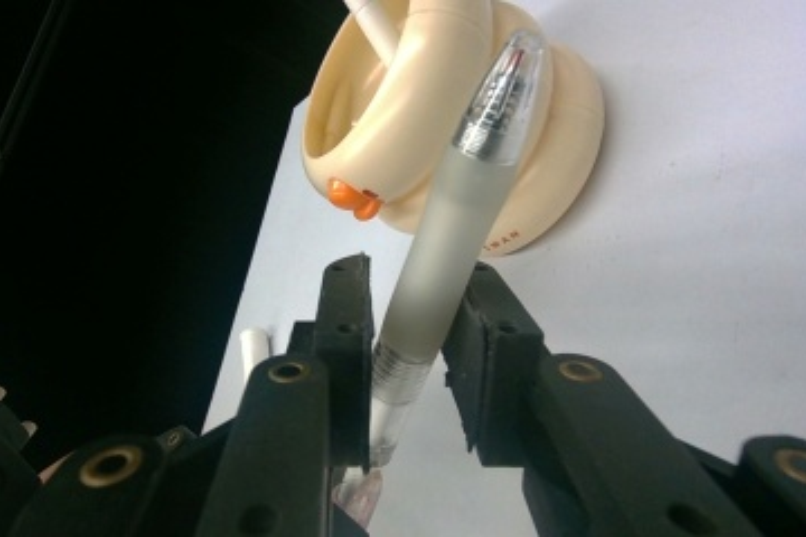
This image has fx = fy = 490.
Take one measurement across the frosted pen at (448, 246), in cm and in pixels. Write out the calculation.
Real size ≈ 1.1 cm
Edges: (416, 232), (475, 259)
Apparent size = √((475 - 416)² + (259 - 232)²) = 65 px
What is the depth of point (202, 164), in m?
1.241
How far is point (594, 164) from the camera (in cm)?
19.7
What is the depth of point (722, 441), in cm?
13.3
